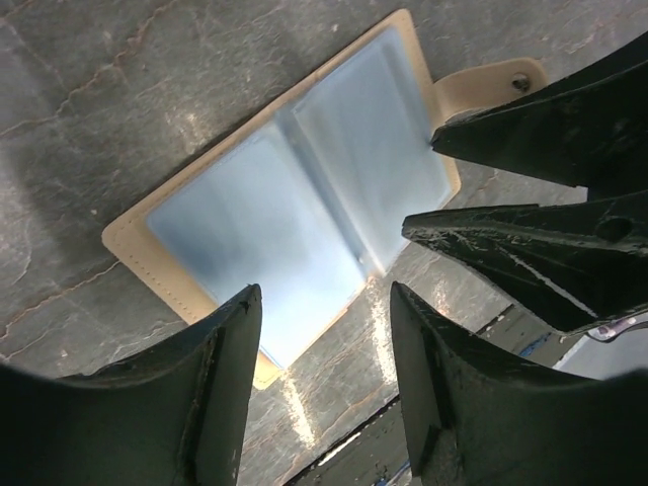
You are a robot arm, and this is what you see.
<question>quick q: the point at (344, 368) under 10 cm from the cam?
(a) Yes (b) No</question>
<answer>b</answer>
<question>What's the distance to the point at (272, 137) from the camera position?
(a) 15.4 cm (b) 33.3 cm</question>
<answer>a</answer>
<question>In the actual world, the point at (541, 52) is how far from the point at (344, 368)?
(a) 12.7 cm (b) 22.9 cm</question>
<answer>b</answer>
